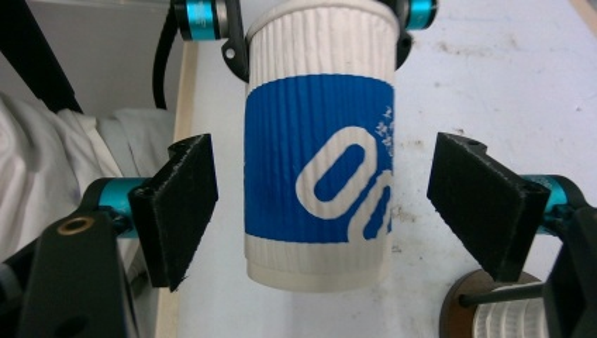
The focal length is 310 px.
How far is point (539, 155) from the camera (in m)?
0.302
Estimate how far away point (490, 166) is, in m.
0.082
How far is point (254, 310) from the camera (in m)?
0.210
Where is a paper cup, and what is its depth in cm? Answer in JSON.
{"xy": [320, 116], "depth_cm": 10.3}
